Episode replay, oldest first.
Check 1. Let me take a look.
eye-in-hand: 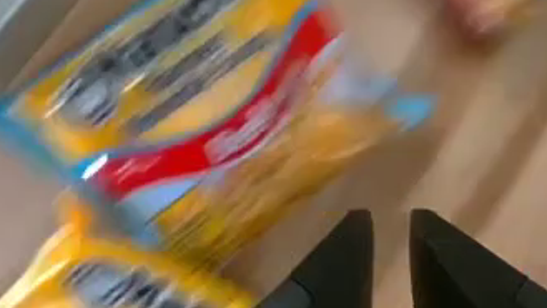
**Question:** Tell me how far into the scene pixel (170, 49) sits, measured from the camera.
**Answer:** 217 millimetres

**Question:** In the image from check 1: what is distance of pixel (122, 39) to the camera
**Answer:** 219 millimetres

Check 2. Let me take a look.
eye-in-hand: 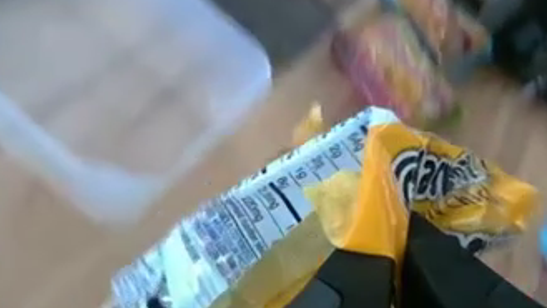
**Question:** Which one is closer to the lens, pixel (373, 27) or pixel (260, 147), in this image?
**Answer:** pixel (260, 147)

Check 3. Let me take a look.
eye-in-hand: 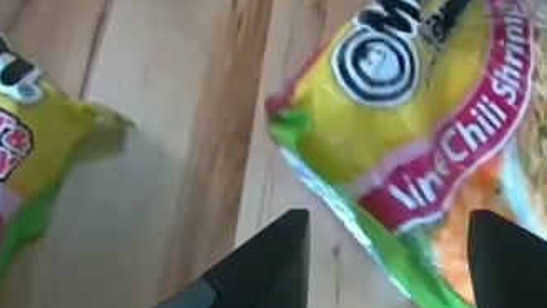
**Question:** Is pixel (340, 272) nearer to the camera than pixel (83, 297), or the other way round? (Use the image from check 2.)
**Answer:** pixel (340, 272)

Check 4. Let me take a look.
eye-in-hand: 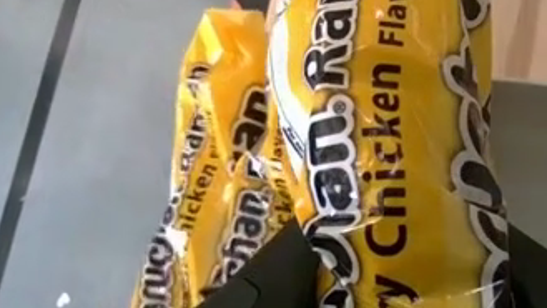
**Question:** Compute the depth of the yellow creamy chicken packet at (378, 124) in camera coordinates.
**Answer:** 78 millimetres

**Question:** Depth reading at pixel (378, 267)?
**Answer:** 72 millimetres

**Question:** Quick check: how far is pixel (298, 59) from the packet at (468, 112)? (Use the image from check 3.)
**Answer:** 55 millimetres

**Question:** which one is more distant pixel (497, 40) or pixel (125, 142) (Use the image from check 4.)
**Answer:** pixel (125, 142)

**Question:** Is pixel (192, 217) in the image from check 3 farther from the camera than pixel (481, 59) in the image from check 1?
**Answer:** no

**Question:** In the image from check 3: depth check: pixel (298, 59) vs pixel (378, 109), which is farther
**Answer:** pixel (298, 59)

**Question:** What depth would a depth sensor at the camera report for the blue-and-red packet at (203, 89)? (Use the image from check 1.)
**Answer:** 215 millimetres

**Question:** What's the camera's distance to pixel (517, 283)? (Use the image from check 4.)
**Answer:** 74 millimetres

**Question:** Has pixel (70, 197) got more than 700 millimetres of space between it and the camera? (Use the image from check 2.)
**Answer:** no

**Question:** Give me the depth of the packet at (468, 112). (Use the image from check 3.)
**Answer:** 148 millimetres

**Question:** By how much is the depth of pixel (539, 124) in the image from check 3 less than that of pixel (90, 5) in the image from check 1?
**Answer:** 92 millimetres

